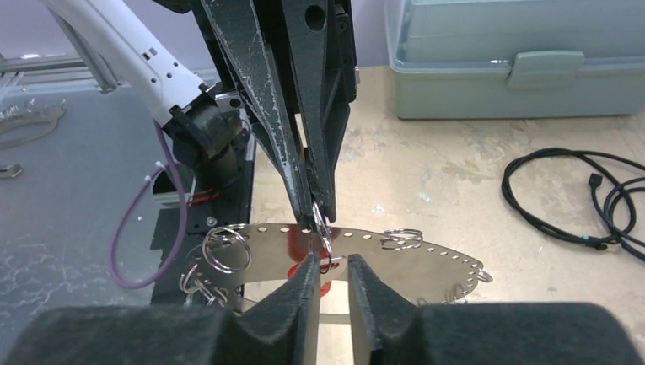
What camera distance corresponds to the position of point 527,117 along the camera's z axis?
0.589 m

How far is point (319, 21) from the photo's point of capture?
0.478 feet

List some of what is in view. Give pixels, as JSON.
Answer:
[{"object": "red key tag", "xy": [325, 289]}, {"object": "small split ring", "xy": [322, 229]}]

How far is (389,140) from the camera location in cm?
59.2

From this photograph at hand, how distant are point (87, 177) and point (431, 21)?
567 millimetres

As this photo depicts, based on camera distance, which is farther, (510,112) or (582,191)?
(510,112)

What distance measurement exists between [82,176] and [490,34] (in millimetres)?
646

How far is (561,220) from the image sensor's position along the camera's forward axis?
47.3 cm

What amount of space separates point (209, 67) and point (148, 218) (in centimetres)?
35.9

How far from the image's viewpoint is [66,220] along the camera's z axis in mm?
540

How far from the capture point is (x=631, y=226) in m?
0.442

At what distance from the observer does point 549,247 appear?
45.1cm

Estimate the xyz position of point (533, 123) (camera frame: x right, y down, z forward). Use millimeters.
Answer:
(348, -98, 587)

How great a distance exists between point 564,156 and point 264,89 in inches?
21.91

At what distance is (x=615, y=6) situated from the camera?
17.59 inches

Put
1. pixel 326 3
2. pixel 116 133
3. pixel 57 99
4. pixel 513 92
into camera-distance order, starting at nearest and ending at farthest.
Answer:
pixel 326 3
pixel 513 92
pixel 116 133
pixel 57 99

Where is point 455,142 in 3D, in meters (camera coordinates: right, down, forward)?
(0.213, -0.065, 0.575)

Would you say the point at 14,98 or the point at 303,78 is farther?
the point at 14,98
